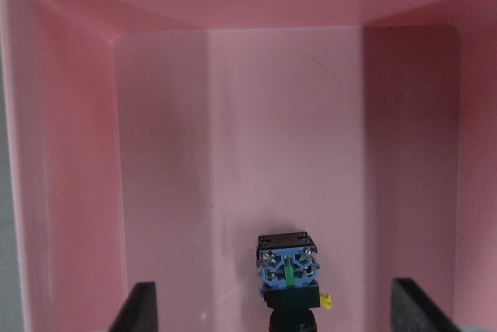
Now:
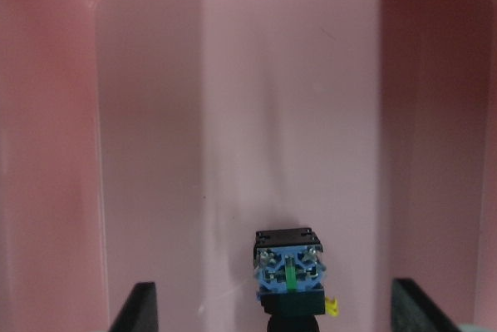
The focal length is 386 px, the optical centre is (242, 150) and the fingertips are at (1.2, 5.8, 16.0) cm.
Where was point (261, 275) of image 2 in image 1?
[263, 274]
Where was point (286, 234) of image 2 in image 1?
[285, 237]
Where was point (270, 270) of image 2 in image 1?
[271, 269]
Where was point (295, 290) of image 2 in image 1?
[293, 287]
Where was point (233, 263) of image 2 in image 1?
[238, 264]
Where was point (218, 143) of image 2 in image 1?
[223, 158]
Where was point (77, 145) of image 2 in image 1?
[102, 163]
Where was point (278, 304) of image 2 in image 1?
[279, 299]
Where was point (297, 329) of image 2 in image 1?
[295, 321]
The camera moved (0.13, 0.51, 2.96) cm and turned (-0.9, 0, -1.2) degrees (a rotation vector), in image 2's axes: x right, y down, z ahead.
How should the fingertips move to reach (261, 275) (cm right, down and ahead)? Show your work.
Same point in image 1: (263, 274)
Lens distortion: small
Without the rotation = (263, 274) rotated by (0.9, 0, 1.2) degrees = (260, 268)
Disparity in y = 268 - 275 = -7 px, too small to triangulate
Depth ~ 19.1 cm
Right of the camera = (x - centre x) * depth / focal length = (261 - 242) * 19.1 / 386 = 0.9 cm
Down from the camera = (y - centre y) * depth / focal length = (275 - 150) * 19.1 / 386 = 6.2 cm
From the fingertips = (right, down, depth) - fingertips = (0.9, 6.2, 19.1) - (1.2, 5.8, 16.0) = (-0.3, 0.4, 3.1) cm
Between the fingers? no
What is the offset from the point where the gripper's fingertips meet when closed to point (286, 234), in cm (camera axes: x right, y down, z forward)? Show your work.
Same point in image 1: (285, 237)
Lens distortion: small
Without the rotation = (285, 237) rotated by (0.9, 0, 1.2) degrees = (283, 232)
Disparity in x = 283 - 286 = -3 px, too small to triangulate
Depth ~ 20.8 cm
Right of the camera = (x - centre x) * depth / focal length = (286 - 242) * 20.8 / 386 = 2.4 cm
Down from the camera = (y - centre y) * depth / focal length = (234 - 150) * 20.8 / 386 = 4.5 cm
From the fingertips = (right, down, depth) - fingertips = (2.4, 4.5, 20.8) - (1.2, 5.8, 16.0) = (1.2, -1.3, 4.8) cm
Between the fingers? no
